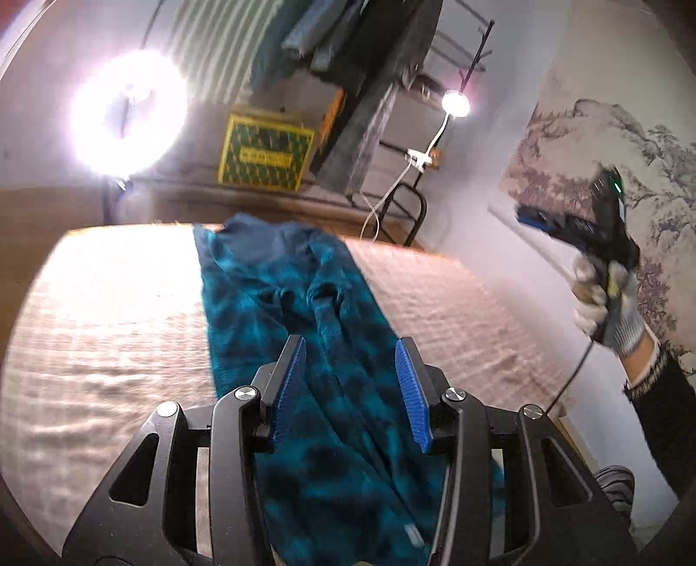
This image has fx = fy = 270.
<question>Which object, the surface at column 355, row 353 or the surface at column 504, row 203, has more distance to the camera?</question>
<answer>the surface at column 504, row 203</answer>
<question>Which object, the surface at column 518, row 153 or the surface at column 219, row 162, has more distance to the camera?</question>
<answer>the surface at column 518, row 153</answer>
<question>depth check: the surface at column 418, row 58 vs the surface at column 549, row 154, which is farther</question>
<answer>the surface at column 549, row 154</answer>
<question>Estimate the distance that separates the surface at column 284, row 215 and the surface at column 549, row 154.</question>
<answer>~57.4 in</answer>
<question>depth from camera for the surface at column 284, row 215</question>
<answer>~52.8 in</answer>
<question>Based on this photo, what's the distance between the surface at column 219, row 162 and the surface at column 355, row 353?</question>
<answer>~37.5 in</answer>
